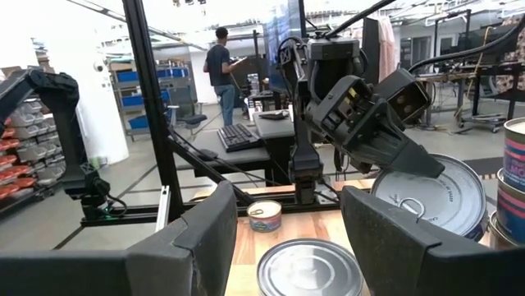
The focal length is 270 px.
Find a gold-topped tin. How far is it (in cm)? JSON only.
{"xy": [264, 215], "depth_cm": 64.4}
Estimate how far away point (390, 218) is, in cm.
7.3
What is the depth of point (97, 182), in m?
0.723
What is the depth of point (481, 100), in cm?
463.5
